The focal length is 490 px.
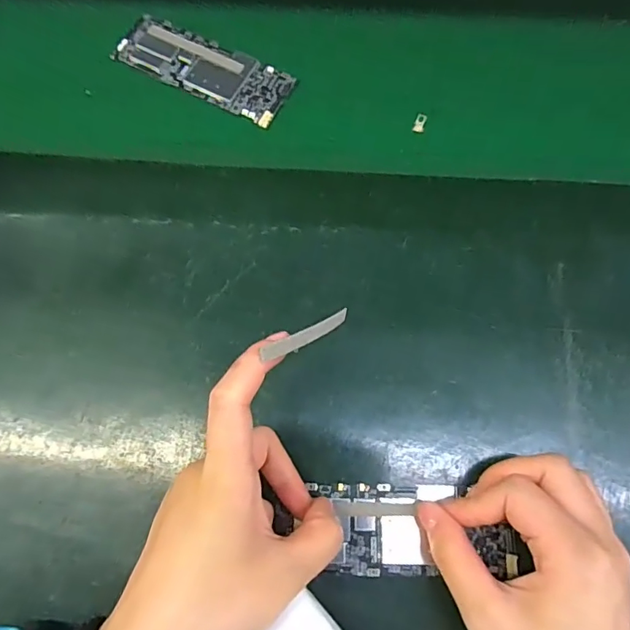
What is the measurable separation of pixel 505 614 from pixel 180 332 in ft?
0.692

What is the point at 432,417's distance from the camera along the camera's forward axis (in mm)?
264

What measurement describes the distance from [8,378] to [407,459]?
0.228 metres

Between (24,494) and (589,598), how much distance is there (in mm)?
271

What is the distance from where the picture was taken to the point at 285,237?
0.971 feet

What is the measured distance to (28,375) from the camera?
0.275 m

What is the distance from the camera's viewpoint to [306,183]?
30.3 centimetres

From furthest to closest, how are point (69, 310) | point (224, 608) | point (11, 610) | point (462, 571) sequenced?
point (69, 310) → point (11, 610) → point (462, 571) → point (224, 608)

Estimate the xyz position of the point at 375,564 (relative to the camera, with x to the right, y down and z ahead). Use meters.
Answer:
(0.031, 0.127, 0.239)

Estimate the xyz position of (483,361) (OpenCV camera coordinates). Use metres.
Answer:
(0.094, 0.027, 0.272)

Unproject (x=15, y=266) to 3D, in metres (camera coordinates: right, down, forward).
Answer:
(-0.180, -0.028, 0.294)

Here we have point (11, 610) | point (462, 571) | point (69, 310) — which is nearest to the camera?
point (462, 571)

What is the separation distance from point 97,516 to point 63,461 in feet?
0.116

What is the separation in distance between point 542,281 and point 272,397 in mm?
170

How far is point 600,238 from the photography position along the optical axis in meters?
0.295

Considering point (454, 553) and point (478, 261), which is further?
point (478, 261)

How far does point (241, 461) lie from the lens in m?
0.199

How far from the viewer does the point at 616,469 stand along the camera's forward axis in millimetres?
255

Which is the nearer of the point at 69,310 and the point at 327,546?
the point at 327,546

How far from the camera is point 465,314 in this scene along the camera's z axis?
0.281m

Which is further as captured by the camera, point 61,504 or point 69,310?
point 69,310

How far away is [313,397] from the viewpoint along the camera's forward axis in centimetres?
26.7
